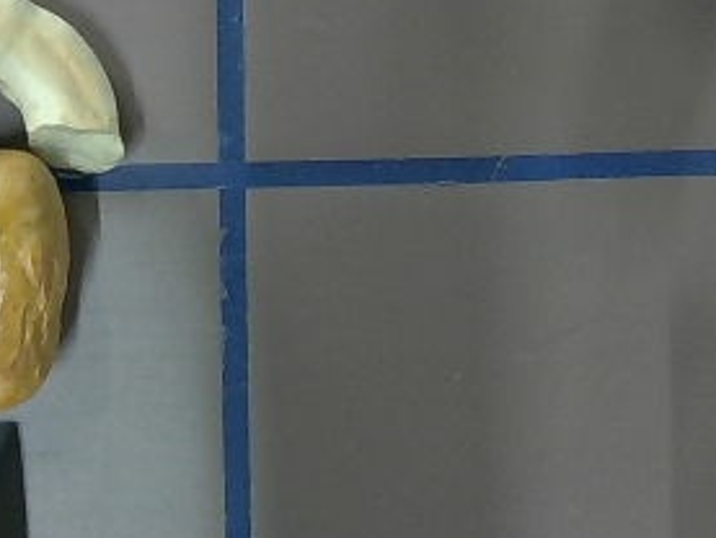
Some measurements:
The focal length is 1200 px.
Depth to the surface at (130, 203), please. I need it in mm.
442 mm
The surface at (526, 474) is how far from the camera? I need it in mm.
465 mm
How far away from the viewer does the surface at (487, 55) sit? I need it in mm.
447 mm
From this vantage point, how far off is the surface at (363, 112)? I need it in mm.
445 mm
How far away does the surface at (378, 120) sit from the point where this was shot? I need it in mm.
446 mm
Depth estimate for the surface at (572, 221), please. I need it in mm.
457 mm
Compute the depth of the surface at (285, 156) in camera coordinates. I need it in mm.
445 mm
